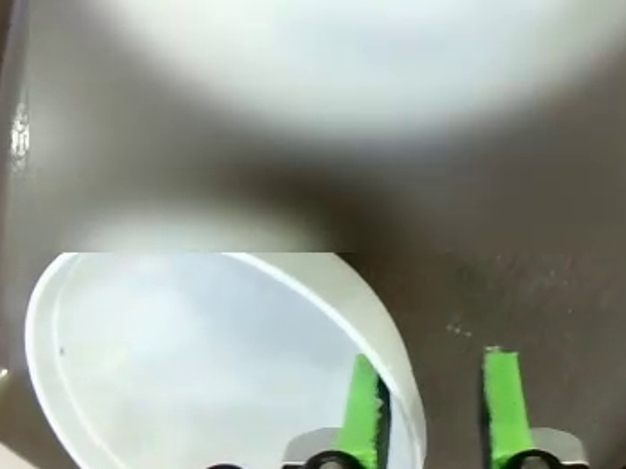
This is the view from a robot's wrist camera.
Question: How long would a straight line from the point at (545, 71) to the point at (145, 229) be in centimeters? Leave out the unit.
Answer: 13.4

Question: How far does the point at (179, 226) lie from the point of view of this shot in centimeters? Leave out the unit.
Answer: 20.6

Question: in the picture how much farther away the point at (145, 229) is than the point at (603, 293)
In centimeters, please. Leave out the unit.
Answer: 4.1

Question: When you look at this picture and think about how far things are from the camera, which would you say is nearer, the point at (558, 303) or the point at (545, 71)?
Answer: point at (545, 71)

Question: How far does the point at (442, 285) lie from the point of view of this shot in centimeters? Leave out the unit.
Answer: 18.6

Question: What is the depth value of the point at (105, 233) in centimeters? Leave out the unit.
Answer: 21.8

